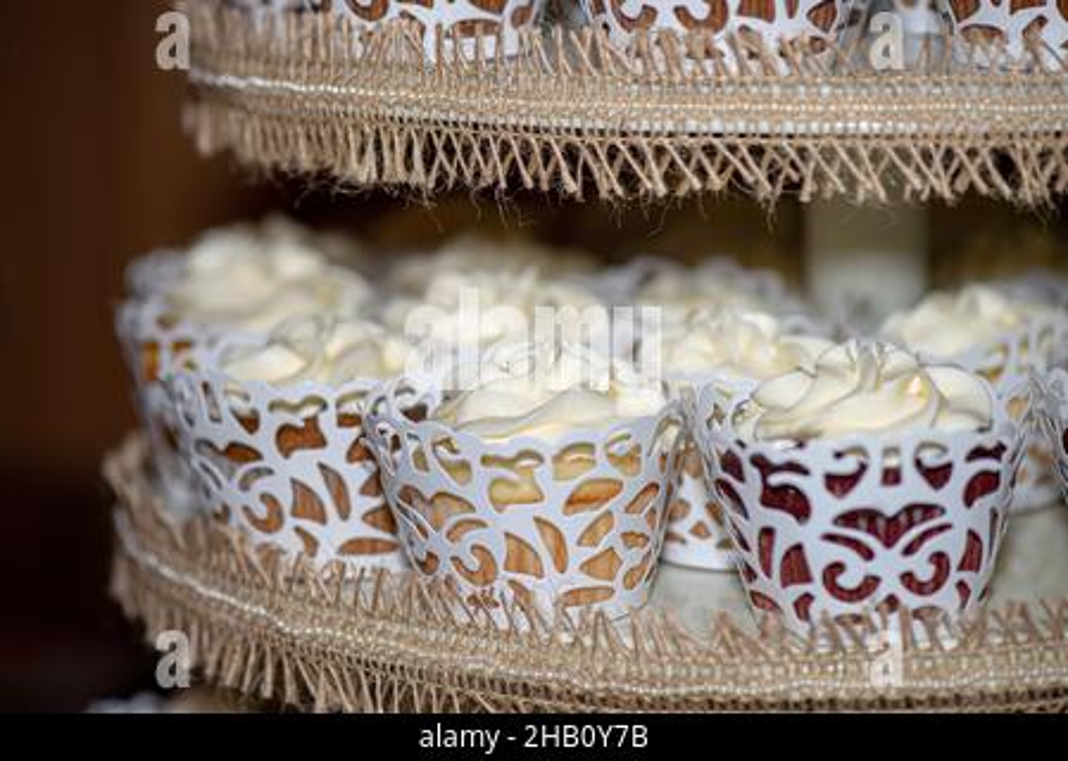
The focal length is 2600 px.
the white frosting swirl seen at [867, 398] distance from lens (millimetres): 650
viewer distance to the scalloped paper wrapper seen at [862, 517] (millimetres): 640
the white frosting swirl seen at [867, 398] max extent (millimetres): 63
